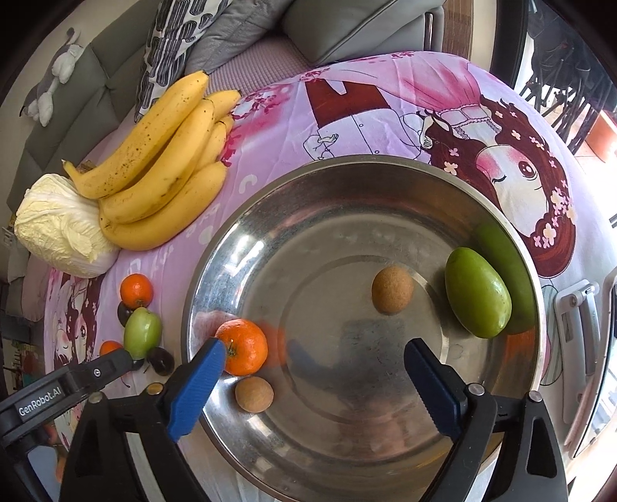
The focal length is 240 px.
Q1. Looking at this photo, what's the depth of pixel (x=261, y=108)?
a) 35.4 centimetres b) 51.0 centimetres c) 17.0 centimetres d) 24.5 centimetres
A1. d)

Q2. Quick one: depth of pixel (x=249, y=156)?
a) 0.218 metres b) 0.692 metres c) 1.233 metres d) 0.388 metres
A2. a)

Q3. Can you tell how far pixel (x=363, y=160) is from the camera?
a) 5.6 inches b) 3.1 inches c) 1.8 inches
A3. a)

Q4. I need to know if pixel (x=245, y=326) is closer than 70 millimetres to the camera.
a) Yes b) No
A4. b)

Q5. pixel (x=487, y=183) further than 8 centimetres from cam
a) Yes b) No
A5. a)

